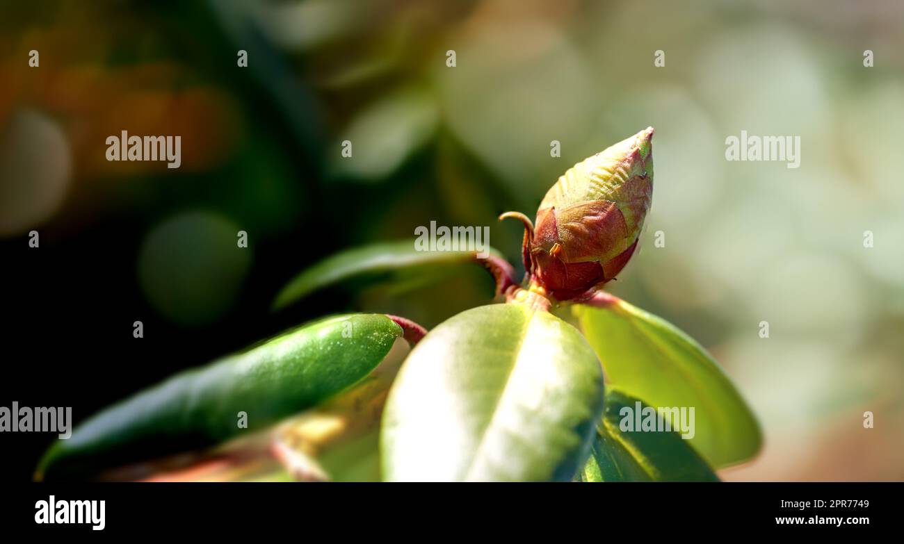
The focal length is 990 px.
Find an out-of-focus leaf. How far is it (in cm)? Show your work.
Location: (228, 395)
Endpoints: (38, 471), (401, 330)
Size in the image = √((401 − 38)² + (471 − 330)²) = 389 px
True size ≈ 7.0 cm
Distance = focal length × true size ÷ size in the image = 990 × 7.0 ÷ 389 = 17.8 cm
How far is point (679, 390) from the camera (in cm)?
23.8
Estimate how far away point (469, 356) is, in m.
0.166
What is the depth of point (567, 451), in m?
0.154
